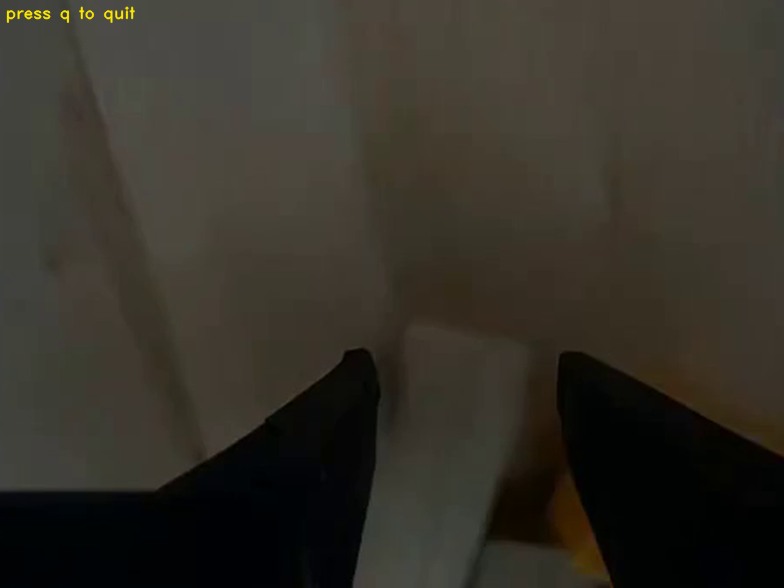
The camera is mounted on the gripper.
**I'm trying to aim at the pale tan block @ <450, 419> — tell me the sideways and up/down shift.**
Left 4 mm, then down 14 mm

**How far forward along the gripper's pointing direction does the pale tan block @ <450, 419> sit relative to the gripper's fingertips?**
7 mm

